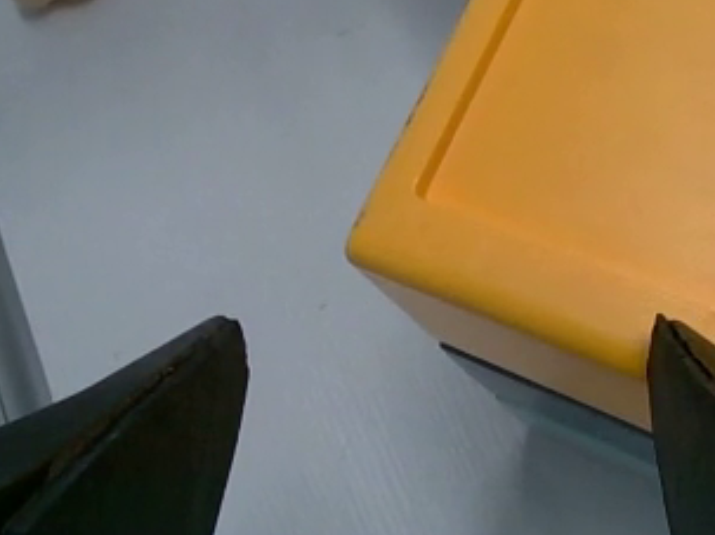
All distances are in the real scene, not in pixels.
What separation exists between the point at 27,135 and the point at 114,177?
63 millimetres

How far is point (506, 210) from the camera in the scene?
16.7 centimetres

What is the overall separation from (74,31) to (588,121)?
424mm

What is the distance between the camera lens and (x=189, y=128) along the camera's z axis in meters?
0.484

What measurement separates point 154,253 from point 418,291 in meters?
0.318

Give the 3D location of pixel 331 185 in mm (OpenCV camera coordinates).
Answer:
(-11, -40, 449)

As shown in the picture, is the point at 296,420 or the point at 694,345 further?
the point at 296,420

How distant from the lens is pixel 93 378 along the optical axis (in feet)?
1.496

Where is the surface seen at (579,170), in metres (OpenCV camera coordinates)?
(0.041, -0.018, 0.165)

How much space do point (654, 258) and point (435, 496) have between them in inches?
9.92

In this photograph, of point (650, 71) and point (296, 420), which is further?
point (296, 420)

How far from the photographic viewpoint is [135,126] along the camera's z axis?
1.623ft

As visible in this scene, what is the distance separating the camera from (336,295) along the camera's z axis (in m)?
0.430

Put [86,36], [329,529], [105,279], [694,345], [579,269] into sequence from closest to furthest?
[694,345], [579,269], [329,529], [105,279], [86,36]

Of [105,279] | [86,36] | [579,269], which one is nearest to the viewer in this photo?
[579,269]

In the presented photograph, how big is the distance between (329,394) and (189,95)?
0.179 meters

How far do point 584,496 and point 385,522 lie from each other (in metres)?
0.084

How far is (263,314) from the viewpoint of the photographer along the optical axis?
43.9cm

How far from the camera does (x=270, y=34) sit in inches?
19.18

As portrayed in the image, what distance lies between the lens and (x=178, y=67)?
0.499 meters

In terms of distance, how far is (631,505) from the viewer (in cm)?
36.2

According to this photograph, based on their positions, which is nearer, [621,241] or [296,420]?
[621,241]

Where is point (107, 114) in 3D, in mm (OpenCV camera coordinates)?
(-129, -81, 503)
